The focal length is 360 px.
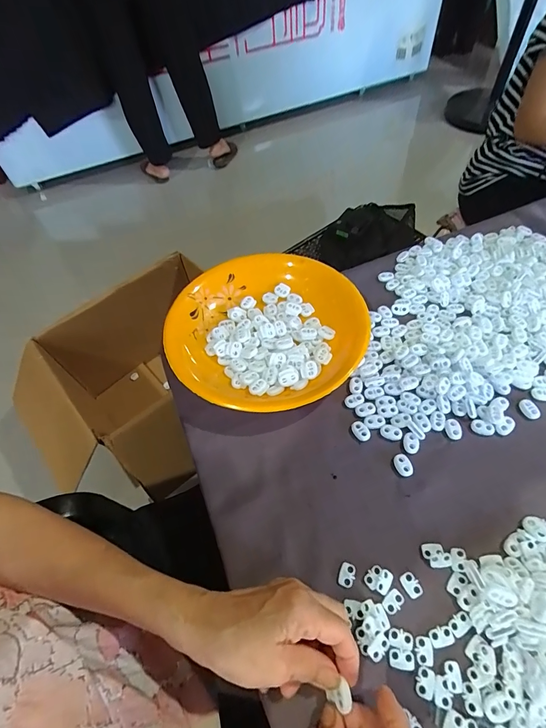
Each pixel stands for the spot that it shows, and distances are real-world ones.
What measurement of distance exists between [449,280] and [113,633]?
1.776 ft

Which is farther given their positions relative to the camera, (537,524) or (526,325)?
(526,325)

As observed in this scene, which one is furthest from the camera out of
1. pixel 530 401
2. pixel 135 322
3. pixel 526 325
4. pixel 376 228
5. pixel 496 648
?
pixel 135 322

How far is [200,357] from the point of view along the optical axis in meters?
0.448

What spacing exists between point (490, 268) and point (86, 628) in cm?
60.1

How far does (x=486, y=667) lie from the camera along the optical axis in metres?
0.274

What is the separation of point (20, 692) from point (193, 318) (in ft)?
1.217

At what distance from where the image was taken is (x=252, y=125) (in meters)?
2.059

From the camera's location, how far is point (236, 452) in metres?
0.388

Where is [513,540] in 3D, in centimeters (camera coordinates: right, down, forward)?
(21.2, 15.6, 32.1)

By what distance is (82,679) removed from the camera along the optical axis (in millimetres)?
231

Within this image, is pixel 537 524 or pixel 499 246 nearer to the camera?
pixel 537 524

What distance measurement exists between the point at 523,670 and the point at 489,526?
0.102 m

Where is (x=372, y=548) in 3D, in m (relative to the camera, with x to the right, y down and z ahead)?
(0.090, 0.167, 0.328)

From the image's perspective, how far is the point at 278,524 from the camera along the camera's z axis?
0.346 meters

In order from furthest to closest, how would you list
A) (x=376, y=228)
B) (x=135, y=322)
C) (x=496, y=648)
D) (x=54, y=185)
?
1. (x=54, y=185)
2. (x=135, y=322)
3. (x=376, y=228)
4. (x=496, y=648)

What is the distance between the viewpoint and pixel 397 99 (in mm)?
2283

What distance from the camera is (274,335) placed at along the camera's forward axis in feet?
1.488

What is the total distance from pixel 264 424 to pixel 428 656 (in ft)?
0.792

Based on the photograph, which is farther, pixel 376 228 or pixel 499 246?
pixel 376 228

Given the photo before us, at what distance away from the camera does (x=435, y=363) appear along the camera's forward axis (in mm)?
421

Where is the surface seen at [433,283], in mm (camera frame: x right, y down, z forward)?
(221, -110, 500)

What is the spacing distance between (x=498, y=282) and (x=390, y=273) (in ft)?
0.457
